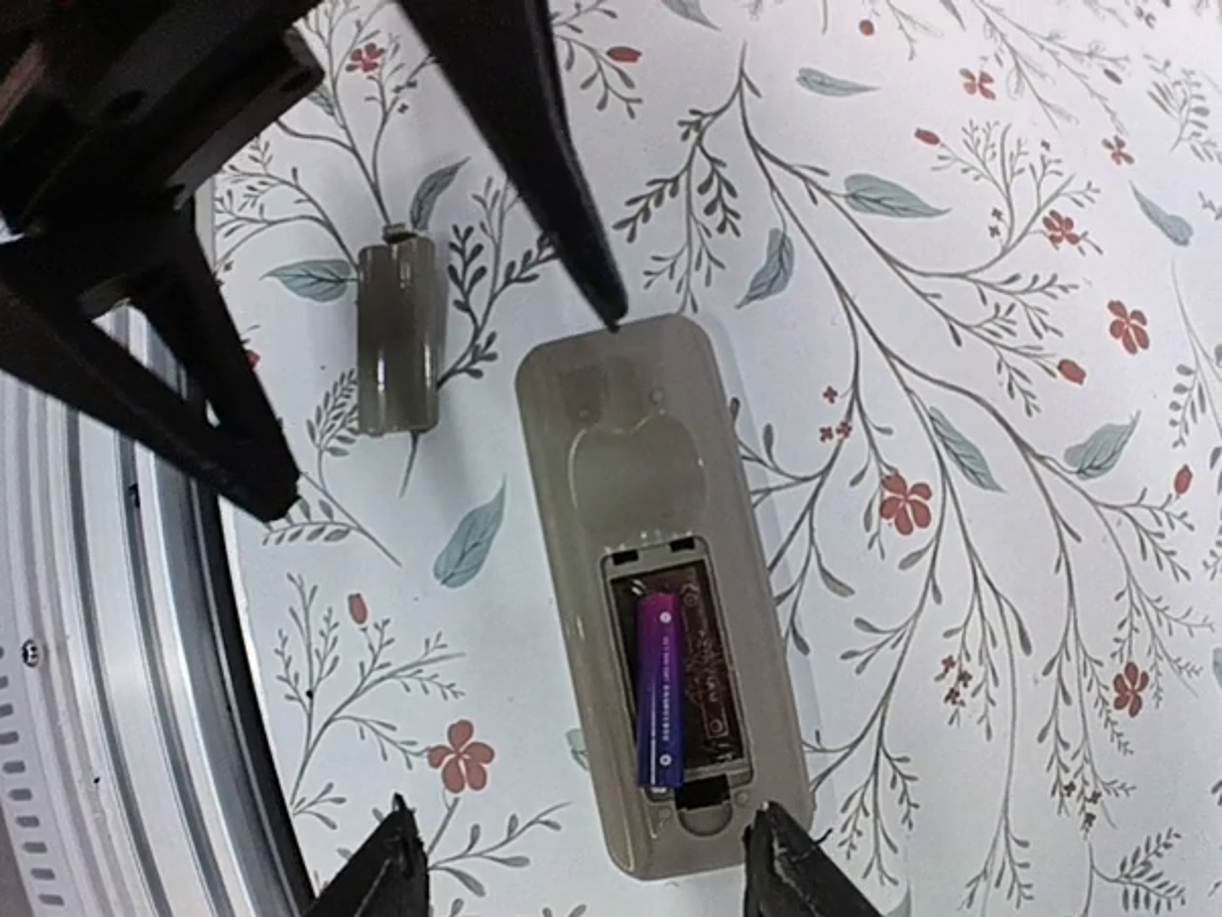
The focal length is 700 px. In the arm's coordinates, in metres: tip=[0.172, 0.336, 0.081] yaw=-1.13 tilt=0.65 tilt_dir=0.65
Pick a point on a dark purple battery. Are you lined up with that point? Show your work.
Dark purple battery: at (659, 686)
Where the gripper would land if it went straight down: (621, 765)
Error right in the image ≈ 0.009 m
Error up in the image ≈ 0.018 m
Image right, in the arm's axes = (cos(yaw), sin(yaw)) = (cos(-1.13), sin(-1.13)) = (0.427, -0.904)
Image up, in the arm's axes = (-sin(yaw), cos(yaw)) = (0.904, 0.427)
Move = error right × image right + error up × image up = 0.009 × (0.427, -0.904) + 0.018 × (0.904, 0.427) = (0.020, 0.000) m
Target = tip + move = (0.172, 0.336) + (0.020, 0.000) = (0.192, 0.336) m
Length of the move = √(0.020² + 0.000²) = 0.02000 m
Lined up (within 0.02 m)? 0.02000 ≥ 0.02, so no
